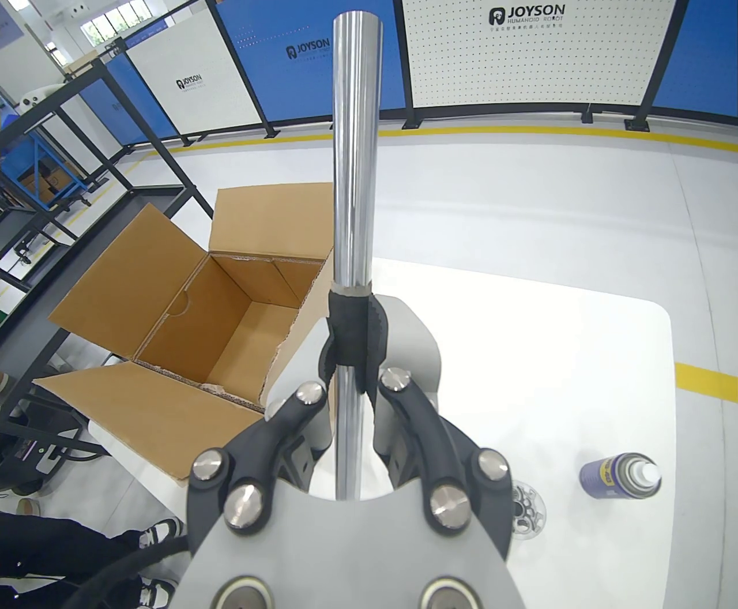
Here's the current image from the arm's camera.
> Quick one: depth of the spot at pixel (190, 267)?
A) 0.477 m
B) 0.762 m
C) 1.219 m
A
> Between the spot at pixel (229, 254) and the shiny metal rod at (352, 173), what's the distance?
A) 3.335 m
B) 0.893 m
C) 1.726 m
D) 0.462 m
D
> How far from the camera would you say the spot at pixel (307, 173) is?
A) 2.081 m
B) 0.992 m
A
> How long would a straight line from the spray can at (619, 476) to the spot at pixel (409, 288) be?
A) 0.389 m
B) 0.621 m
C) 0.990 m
A
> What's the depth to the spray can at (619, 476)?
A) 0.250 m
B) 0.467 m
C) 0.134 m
A
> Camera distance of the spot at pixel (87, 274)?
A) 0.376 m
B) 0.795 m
A
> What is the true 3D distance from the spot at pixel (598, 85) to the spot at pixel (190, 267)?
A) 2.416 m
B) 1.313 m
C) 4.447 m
A
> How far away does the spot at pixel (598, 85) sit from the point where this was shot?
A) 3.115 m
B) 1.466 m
B
